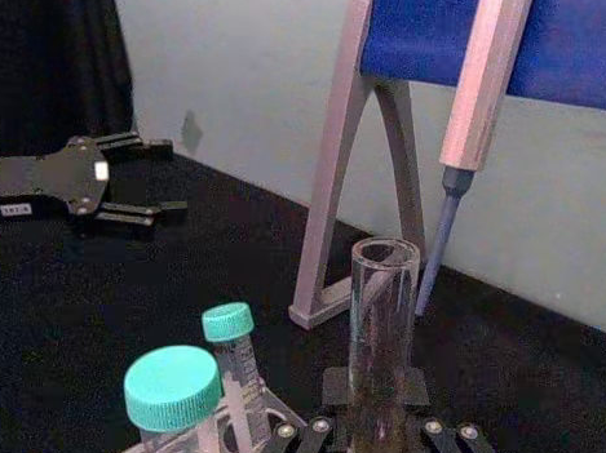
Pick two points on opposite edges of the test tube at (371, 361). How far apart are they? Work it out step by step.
Actual size ≈ 1.6 cm
Endpoints: (349, 360), (409, 363)
Size in pixels = √((409 − 349)² + (363 − 360)²) = 60 px
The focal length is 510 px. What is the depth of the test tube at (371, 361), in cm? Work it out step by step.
Distance from the camera = focal length × actual size ÷ size in pixels = 510 × 1.6 ÷ 60 = 13.6 cm
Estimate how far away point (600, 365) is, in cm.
38.1
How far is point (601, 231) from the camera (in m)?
0.41
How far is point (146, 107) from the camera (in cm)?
92.5
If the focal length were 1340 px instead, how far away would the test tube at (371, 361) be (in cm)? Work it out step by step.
Distance from the camera = focal length × actual size ÷ size in pixels = 1340 × 1.6 ÷ 60 = 35.7 cm
